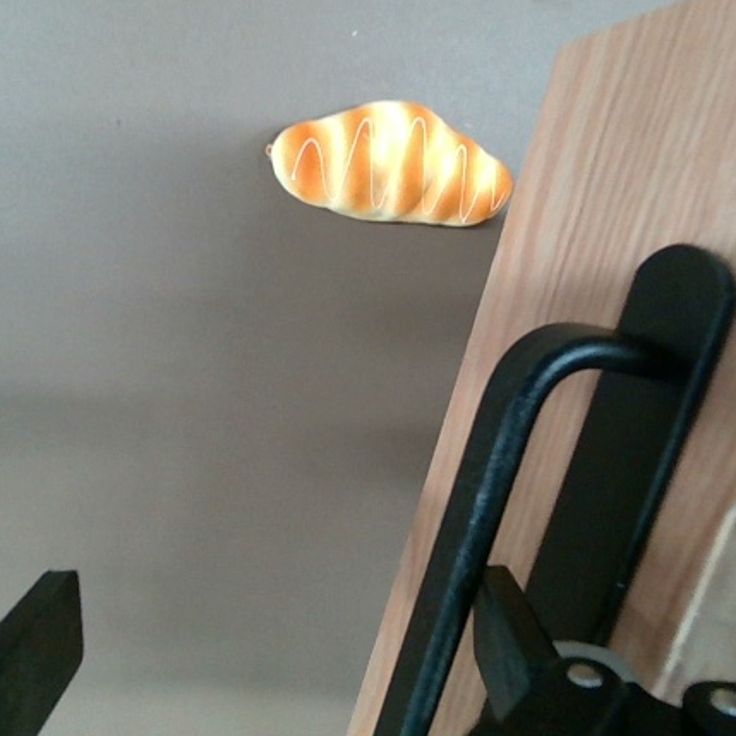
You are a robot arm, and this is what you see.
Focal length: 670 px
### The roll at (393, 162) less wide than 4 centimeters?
No

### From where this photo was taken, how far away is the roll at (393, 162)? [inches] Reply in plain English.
The distance between the lens and the roll at (393, 162) is 13.4 inches.

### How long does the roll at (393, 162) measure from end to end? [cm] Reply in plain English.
The overall length of the roll at (393, 162) works out to 13.3 centimeters.

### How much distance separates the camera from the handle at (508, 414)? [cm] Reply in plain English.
The range from the camera to the handle at (508, 414) is 13.1 centimeters.

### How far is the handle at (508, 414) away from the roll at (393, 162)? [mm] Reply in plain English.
A string stretched from the handle at (508, 414) to the roll at (393, 162) would measure 233 millimeters.

